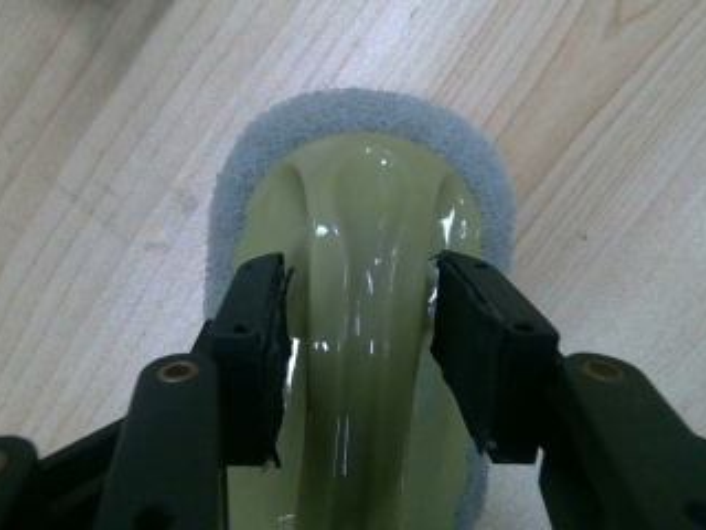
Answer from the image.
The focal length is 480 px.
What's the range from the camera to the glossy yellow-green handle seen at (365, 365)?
9.0 centimeters.
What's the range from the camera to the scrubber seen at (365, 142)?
10.0 centimeters.
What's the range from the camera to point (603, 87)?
14.5 centimeters.
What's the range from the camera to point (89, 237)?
14.1 centimeters.
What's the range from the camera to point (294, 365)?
9.4 centimeters.
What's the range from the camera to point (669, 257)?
14.7 centimeters.
